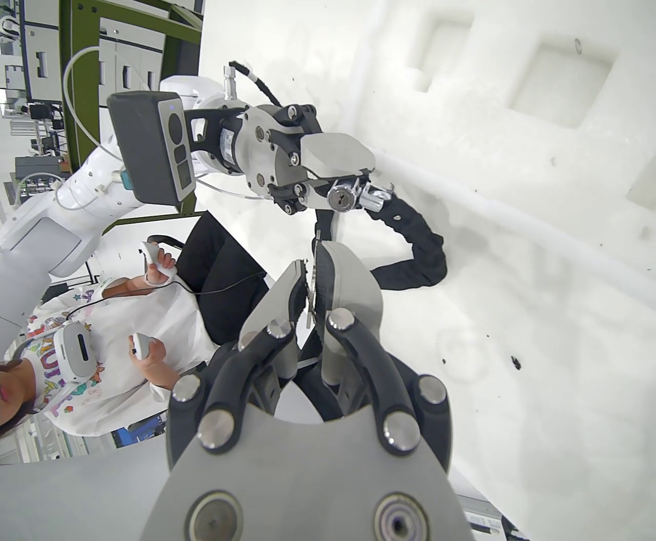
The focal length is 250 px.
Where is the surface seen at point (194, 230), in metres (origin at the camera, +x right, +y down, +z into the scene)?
(-0.376, -0.093, 0.758)

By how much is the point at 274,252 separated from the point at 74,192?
11.37 inches

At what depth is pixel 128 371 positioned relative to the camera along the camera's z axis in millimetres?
646

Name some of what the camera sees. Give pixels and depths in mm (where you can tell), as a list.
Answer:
- key (310, 296)
- round keyhole (342, 199): 167 mm

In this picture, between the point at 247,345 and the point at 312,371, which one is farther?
the point at 312,371

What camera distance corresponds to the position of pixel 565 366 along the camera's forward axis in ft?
0.668

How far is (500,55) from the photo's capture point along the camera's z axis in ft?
0.522

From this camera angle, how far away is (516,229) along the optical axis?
179 millimetres

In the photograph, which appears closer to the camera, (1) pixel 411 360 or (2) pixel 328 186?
(2) pixel 328 186

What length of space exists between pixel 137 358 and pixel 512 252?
81.0 centimetres

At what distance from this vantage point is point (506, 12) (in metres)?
0.149

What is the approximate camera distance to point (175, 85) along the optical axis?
0.257m

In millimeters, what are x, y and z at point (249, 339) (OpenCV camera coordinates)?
(-23, 28, 85)

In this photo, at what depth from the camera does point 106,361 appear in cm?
62.9

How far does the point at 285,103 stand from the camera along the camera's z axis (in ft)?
1.103

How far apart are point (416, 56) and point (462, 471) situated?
48.6cm

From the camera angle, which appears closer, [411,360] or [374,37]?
[374,37]

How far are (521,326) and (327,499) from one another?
265 mm
